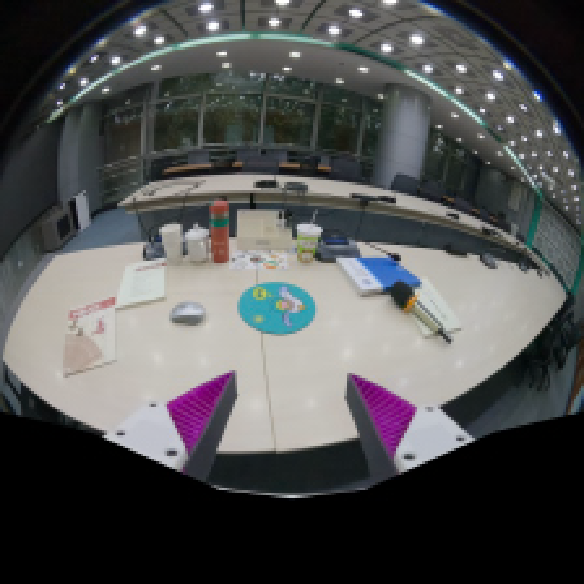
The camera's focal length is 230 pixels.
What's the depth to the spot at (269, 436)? 35.5 centimetres
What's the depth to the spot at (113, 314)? 52.5 centimetres
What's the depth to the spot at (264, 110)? 392.3 centimetres
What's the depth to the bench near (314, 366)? 49.8 centimetres
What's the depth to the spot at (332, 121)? 444.0 centimetres
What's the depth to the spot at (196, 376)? 43.7 centimetres
